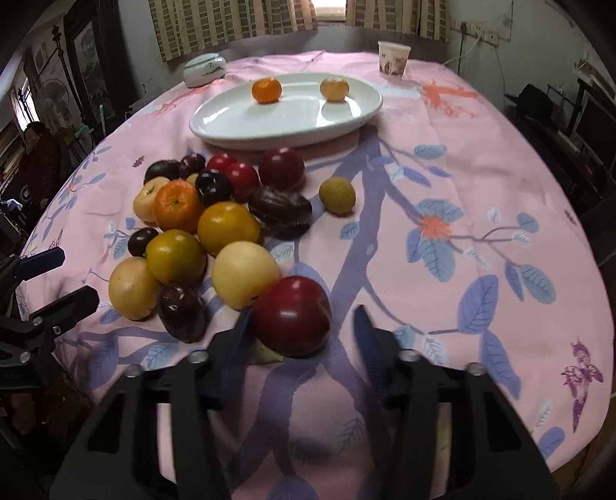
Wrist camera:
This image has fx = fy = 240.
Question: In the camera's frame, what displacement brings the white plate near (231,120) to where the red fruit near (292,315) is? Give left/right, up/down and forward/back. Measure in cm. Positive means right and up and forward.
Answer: (+9.8, -21.3, -18.4)

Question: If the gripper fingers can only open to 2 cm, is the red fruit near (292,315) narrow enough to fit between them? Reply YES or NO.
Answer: NO

